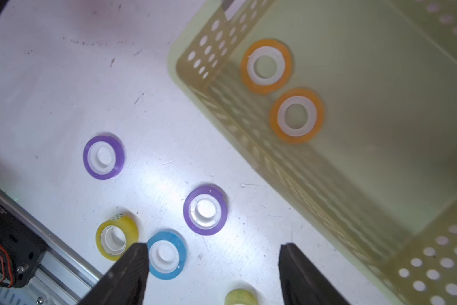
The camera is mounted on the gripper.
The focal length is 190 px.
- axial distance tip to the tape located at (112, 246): 0.105 metres
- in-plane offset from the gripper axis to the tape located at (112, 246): left: 0.138 metres, then down: 0.133 metres
